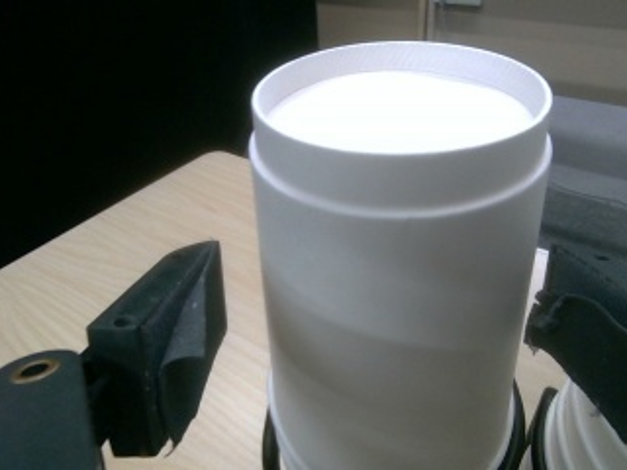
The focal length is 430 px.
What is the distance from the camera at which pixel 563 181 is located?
154.3cm

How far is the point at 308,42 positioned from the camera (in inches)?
53.02

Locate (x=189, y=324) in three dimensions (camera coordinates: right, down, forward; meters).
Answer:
(-0.021, 0.015, 0.075)

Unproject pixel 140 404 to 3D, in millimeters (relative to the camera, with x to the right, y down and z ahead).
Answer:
(-26, 26, 67)

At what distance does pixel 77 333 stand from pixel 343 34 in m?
1.736

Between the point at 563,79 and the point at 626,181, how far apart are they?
478 millimetres

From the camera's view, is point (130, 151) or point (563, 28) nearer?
point (130, 151)

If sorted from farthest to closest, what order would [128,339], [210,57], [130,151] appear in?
[210,57] → [130,151] → [128,339]

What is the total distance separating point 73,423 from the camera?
0.052 meters

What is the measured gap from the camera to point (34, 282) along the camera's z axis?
1.482 feet

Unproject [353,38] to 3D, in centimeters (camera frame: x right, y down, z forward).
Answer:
(17.3, -83.3, 178.9)

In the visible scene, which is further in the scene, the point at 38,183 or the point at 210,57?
the point at 210,57

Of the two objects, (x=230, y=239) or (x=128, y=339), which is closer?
(x=128, y=339)

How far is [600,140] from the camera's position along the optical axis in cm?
148.4

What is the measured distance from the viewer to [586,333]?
77 millimetres

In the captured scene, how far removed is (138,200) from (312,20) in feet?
3.422

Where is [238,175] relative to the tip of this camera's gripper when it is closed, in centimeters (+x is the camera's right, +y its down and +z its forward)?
(-11.5, -8.6, 46.1)

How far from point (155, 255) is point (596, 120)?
5.341 ft

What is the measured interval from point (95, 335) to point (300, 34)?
4.538 feet

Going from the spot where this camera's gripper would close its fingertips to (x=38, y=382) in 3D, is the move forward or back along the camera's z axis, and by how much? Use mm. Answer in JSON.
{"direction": "back", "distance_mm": 52}

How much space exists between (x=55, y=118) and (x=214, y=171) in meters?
0.316

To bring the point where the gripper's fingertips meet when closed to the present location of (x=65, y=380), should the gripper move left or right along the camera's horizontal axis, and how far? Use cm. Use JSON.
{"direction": "left", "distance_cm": 5.0}

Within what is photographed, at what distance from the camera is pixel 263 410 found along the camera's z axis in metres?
0.310

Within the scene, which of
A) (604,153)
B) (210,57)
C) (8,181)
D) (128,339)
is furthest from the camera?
(604,153)

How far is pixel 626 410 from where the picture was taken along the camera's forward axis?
68mm

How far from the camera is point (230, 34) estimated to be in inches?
40.13

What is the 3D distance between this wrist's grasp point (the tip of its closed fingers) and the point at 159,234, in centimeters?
42.5
